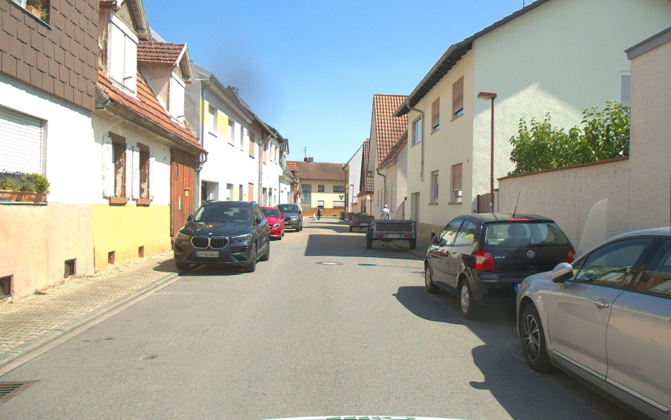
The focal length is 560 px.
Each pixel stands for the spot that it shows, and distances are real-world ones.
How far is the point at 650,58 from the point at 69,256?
1012 centimetres

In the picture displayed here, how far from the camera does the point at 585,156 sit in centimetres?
1068

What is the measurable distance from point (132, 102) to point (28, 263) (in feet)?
19.7

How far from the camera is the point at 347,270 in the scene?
44.8ft

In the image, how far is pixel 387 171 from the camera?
38.2 metres

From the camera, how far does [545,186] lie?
479 inches

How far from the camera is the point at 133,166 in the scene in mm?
13840

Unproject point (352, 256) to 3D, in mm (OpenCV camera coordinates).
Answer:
(342, 1473, 17584)

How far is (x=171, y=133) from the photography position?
15644 millimetres

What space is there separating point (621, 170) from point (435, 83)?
46.6 ft

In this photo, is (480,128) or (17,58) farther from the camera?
(480,128)

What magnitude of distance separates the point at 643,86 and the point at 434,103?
14990 mm

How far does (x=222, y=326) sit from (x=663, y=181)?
6481 mm

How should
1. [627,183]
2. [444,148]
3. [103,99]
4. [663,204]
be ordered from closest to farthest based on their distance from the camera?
1. [663,204]
2. [627,183]
3. [103,99]
4. [444,148]

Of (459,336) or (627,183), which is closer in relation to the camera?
(459,336)

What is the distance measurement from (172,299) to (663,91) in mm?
8130

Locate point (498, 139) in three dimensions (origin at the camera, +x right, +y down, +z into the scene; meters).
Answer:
(4.87, -1.97, 17.41)

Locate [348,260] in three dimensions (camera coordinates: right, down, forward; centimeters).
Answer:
(21, 148, 1611)

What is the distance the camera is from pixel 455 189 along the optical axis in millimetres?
20122

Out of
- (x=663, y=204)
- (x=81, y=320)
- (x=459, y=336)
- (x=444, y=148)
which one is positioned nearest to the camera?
(x=459, y=336)

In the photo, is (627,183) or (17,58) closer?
(17,58)

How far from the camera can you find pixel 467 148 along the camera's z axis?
59.4 feet

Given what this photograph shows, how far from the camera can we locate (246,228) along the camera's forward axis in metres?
13.3
